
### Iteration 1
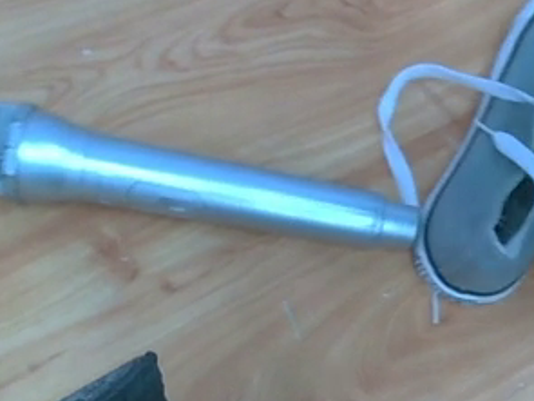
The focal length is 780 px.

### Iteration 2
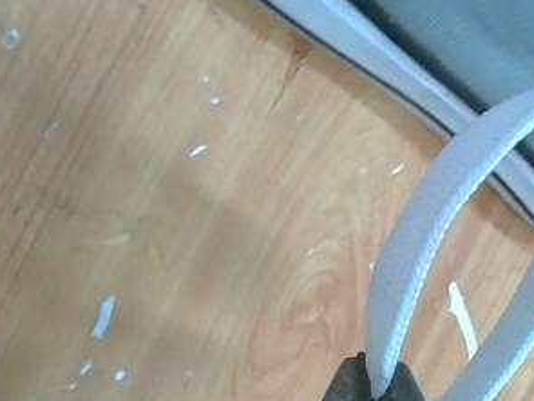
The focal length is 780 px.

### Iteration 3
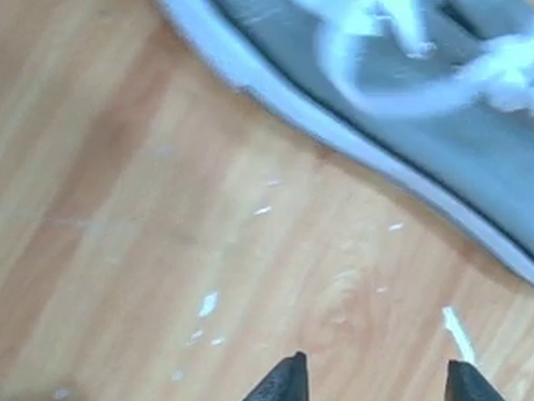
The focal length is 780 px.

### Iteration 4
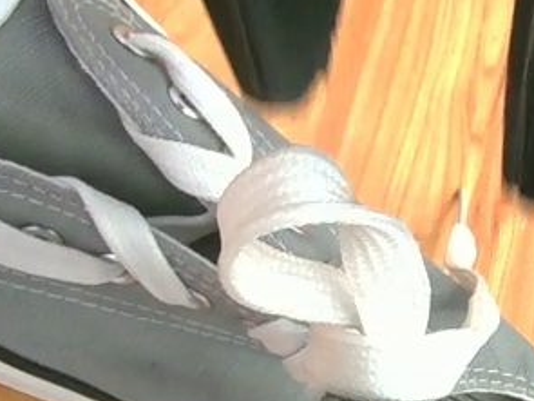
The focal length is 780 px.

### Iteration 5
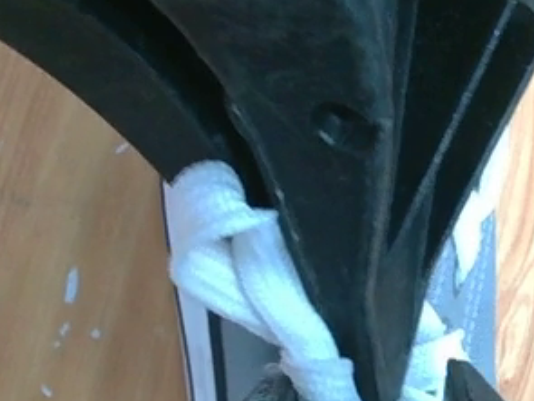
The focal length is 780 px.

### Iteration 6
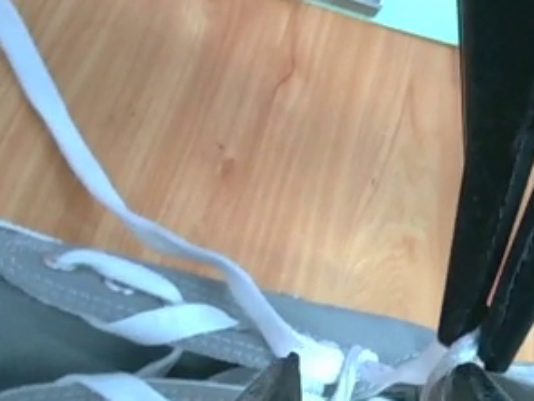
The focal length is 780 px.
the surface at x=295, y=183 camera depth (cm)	32.9
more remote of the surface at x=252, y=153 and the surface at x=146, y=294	surface at x=252, y=153
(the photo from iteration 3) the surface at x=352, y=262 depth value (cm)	29.5
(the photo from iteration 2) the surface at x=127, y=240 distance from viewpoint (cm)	16.1
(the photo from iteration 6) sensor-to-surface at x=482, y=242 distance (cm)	11.6
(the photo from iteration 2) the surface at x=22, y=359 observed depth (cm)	15.3
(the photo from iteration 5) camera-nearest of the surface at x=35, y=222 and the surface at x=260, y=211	surface at x=260, y=211
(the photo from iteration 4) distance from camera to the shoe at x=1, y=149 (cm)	16.3
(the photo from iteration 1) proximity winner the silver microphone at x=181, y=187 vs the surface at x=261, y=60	silver microphone at x=181, y=187
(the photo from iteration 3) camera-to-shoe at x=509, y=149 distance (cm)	27.6
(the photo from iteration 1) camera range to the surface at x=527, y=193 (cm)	38.9
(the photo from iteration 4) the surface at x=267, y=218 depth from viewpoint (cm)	10.3
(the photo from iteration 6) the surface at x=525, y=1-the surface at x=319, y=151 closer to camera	surface at x=525, y=1
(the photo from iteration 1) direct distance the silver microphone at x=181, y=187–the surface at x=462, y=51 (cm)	19.9
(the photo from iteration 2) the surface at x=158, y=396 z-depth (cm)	17.0
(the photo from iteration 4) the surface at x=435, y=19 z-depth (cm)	26.2
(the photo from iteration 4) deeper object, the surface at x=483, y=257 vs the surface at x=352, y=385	surface at x=483, y=257
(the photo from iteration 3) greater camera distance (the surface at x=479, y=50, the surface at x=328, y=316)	surface at x=328, y=316
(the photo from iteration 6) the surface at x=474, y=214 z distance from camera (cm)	11.5
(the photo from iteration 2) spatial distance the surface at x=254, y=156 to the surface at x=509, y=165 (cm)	6.5
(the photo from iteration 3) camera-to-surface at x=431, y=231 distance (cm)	30.9
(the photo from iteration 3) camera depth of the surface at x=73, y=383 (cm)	25.9
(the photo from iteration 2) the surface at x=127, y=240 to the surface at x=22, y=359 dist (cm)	3.0
